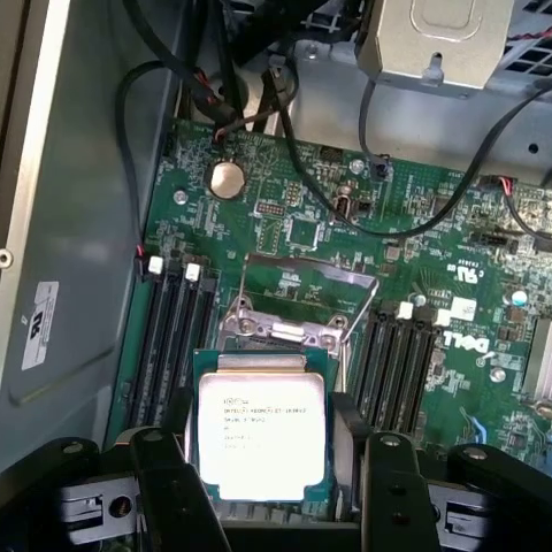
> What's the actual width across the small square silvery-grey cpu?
39 millimetres
